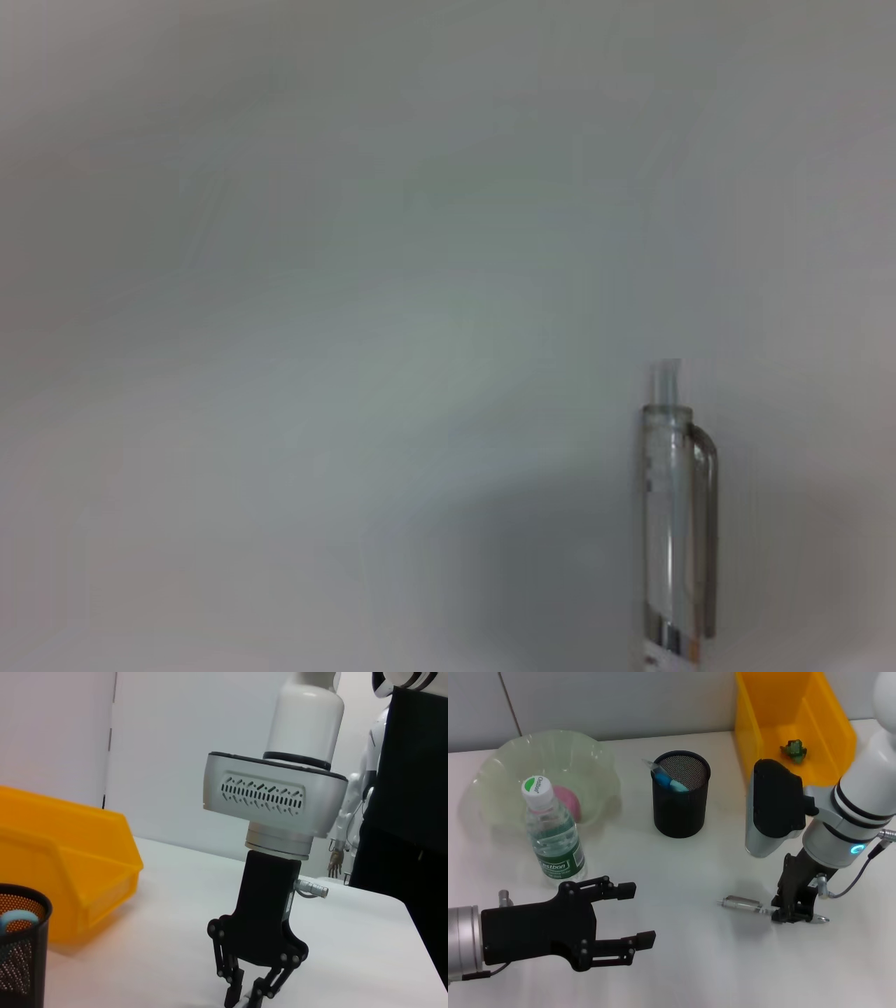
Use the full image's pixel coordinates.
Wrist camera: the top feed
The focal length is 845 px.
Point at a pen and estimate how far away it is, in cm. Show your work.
Position in the image: (676, 527)
Opposite edges: (642, 516), (719, 516)
Size in the image = 719 - 642 = 77 px
True size ≈ 1.7 cm
Depth = focal length * true size / size in the image = 845 * 1.7 / 77 = 18.7 cm
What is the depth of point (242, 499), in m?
0.191
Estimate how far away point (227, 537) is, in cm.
18.9
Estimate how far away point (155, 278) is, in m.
0.201
